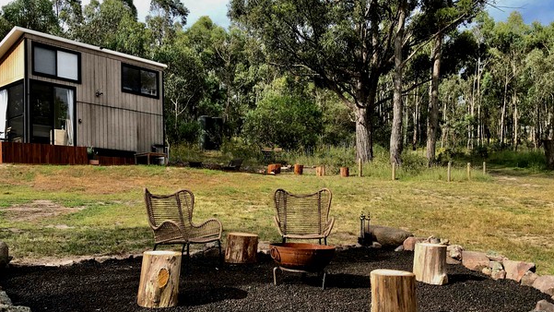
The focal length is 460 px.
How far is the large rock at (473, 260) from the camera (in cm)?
537.5
